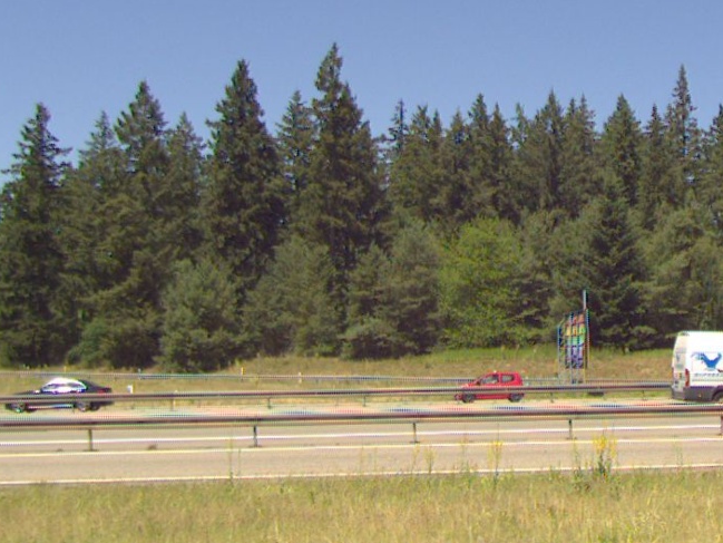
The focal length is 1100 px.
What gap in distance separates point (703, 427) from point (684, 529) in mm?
21227

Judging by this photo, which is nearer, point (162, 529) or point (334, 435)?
point (162, 529)

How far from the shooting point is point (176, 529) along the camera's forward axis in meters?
9.41

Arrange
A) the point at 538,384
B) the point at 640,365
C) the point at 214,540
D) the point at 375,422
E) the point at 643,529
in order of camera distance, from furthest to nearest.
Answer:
the point at 538,384 > the point at 640,365 > the point at 375,422 > the point at 214,540 > the point at 643,529

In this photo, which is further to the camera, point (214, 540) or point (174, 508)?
point (174, 508)

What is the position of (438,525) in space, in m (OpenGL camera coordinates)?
(0.61, -1.95, -8.61)

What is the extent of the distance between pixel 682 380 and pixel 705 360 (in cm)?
108

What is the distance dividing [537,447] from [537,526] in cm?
1481

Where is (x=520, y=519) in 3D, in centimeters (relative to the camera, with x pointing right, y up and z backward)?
(137, -204, -922)

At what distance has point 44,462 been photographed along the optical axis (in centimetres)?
2297

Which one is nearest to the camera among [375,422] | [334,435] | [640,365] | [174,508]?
[174,508]

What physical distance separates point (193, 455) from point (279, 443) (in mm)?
2880

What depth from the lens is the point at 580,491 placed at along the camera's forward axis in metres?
11.8

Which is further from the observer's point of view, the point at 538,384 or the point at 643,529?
the point at 538,384

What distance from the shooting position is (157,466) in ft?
70.8

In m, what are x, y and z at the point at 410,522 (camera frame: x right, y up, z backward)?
(0.44, -2.12, -9.54)

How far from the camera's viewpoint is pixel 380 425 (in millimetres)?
31967

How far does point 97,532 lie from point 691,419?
990 inches

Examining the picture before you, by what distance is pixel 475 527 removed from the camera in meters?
8.55

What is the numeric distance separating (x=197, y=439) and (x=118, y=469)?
8.42 metres

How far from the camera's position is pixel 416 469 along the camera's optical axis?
17.4m

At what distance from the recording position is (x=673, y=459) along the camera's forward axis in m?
18.6

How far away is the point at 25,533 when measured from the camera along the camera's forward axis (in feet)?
31.3
